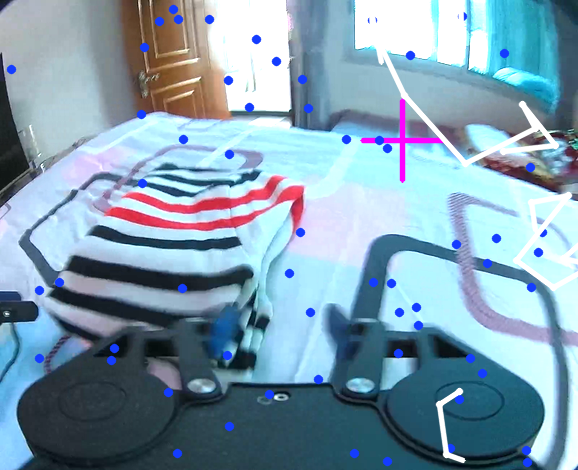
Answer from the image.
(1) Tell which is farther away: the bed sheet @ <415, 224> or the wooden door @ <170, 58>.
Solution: the wooden door
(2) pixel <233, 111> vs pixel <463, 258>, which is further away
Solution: pixel <233, 111>
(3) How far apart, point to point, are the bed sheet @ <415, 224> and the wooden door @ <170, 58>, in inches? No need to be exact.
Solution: 82 inches
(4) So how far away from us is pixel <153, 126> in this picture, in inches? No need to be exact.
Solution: 26 inches
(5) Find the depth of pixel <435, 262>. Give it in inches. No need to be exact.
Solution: 11 inches
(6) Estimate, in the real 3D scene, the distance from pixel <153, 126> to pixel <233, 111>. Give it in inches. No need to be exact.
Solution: 123 inches
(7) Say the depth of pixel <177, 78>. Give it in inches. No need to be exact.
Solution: 65 inches
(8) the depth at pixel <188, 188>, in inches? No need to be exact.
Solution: 13 inches
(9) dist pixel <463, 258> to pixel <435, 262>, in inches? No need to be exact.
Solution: 2 inches
